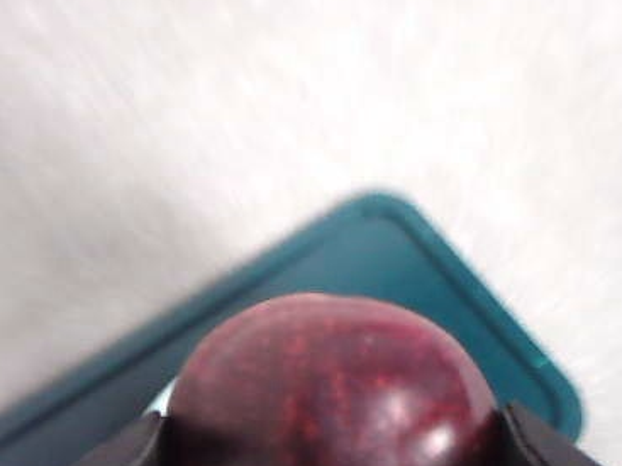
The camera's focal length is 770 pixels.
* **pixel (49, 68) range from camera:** 42.7 centimeters.
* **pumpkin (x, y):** Not in frame.
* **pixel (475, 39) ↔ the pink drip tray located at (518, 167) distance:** Not in this picture.
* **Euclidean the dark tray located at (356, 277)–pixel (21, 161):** 18.0 centimeters.
